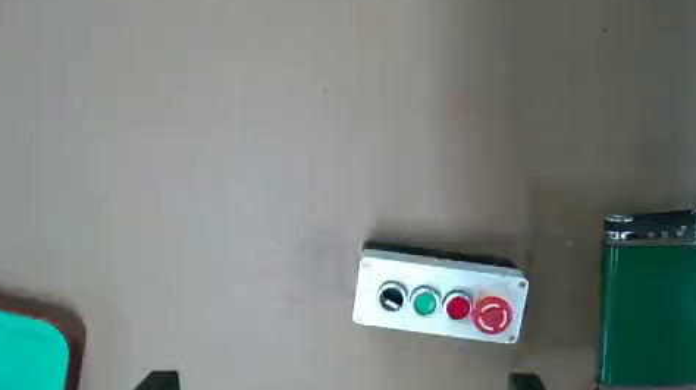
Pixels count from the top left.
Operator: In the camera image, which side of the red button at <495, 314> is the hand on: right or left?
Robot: left
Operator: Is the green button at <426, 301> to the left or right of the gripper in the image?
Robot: right
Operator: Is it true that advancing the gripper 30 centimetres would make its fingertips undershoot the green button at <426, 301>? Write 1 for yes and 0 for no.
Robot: 1
